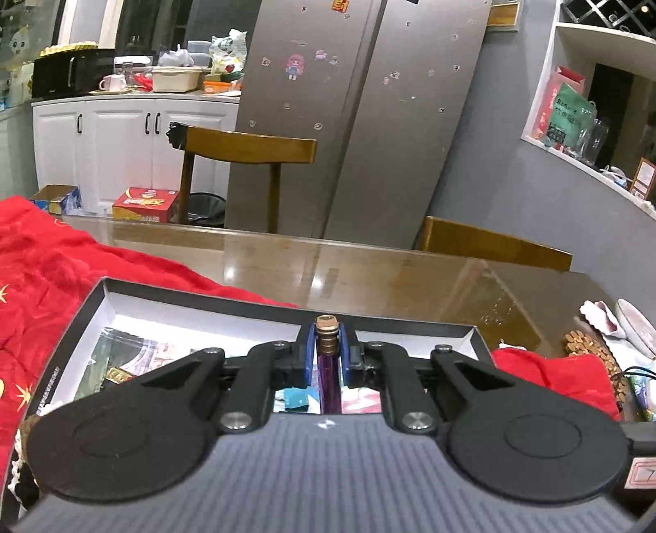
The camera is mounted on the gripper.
What's the length of the vector from the purple tube at [328, 385] to the spot at pixel [306, 7]? Spell it out.
=> One hundred twenty-one centimetres.
Roughly how far is the spot at pixel [101, 111] from the spot at pixel [222, 490] in the actual scene? Spell it out.
=> One hundred eighty-four centimetres.
How do the purple tube at [328, 385] and the spot at pixel [101, 111] compare, which is closer to the camera?
=> The purple tube at [328, 385].
